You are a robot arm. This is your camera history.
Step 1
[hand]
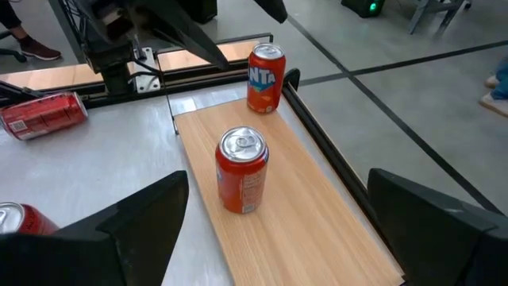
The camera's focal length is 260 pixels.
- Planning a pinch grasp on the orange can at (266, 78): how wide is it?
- 0.060 m
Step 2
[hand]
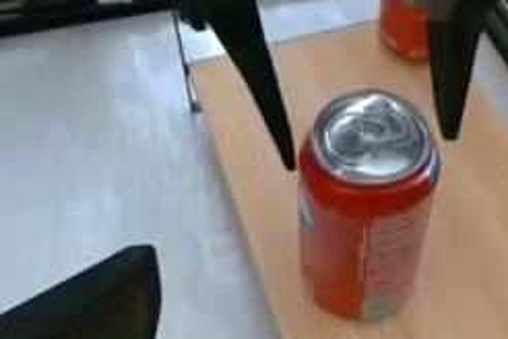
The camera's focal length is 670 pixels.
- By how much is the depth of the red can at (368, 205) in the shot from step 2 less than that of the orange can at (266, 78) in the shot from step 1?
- 0.155 m
